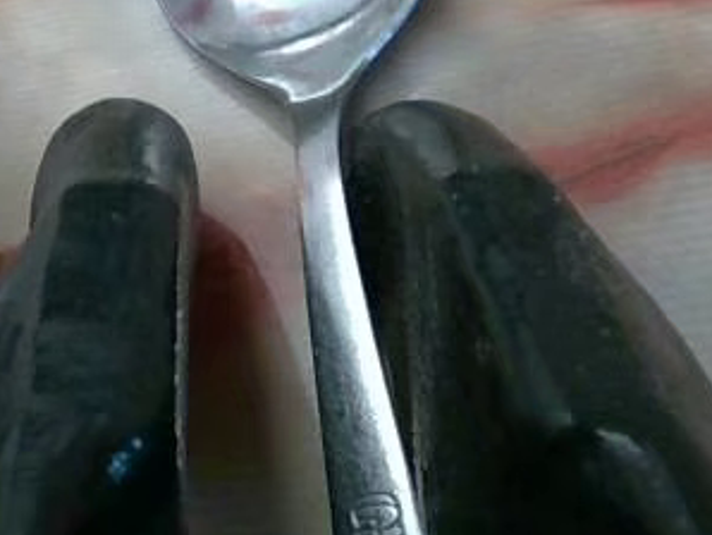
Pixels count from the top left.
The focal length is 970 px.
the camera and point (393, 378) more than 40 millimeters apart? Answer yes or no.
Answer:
yes
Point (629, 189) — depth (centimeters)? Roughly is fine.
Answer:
10 centimeters
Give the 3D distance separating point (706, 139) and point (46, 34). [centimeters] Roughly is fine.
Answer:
8 centimeters
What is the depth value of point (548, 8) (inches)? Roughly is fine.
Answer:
4 inches
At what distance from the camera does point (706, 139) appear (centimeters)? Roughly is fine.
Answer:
10 centimeters
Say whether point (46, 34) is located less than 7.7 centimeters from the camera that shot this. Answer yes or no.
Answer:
no
